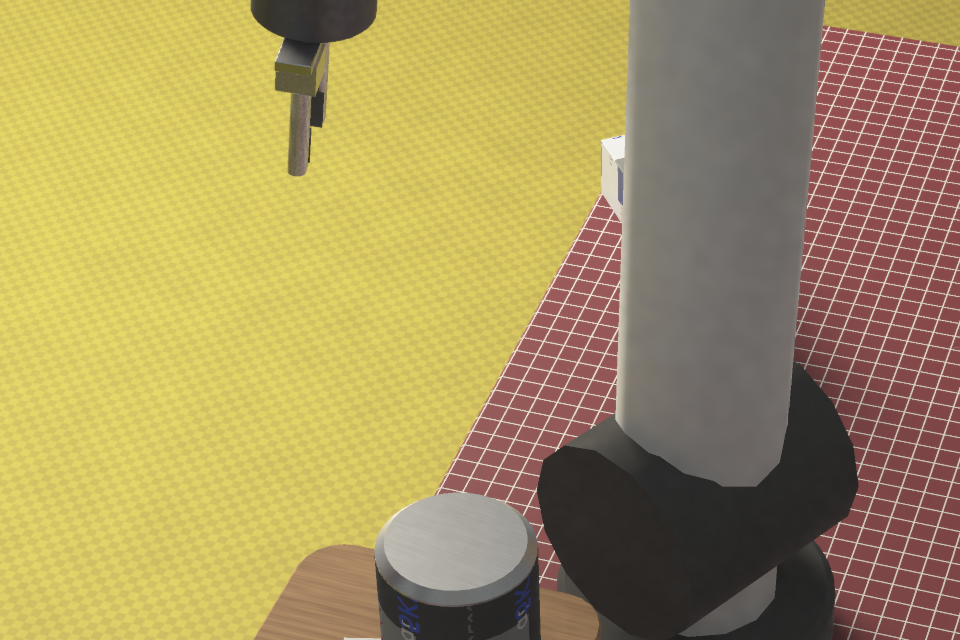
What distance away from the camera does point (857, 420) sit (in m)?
1.48

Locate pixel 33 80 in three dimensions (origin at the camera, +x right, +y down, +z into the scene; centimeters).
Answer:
(-57.6, -30.9, 351.6)

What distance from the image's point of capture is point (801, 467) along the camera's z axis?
1.27 meters

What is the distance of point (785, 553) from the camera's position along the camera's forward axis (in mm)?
1289

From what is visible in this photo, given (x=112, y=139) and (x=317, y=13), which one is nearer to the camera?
(x=317, y=13)

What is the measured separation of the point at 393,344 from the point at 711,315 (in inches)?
74.33

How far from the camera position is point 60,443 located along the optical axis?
294.5cm

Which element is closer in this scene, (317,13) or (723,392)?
(723,392)

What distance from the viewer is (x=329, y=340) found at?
120.86 inches

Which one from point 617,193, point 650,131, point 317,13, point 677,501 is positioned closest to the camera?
point 650,131

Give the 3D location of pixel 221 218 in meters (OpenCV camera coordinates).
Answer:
(-0.309, -0.121, 3.262)

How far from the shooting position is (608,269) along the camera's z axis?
1.60 m

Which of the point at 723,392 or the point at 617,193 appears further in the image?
the point at 617,193

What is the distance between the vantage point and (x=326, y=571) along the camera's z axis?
49.69 inches

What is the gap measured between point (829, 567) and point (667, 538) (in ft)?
0.47

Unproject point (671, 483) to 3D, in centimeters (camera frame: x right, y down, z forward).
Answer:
(8.7, 7.4, 123.8)

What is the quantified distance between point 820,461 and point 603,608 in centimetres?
12.7

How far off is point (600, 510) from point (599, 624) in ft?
0.21

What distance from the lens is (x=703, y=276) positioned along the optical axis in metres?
1.17

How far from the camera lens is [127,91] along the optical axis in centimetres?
348.8

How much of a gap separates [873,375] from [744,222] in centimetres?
38.5

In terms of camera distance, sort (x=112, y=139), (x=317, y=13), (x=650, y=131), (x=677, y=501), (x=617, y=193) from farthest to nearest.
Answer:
(x=112, y=139) > (x=617, y=193) > (x=317, y=13) > (x=677, y=501) > (x=650, y=131)

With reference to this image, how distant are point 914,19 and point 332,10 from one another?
7.578ft
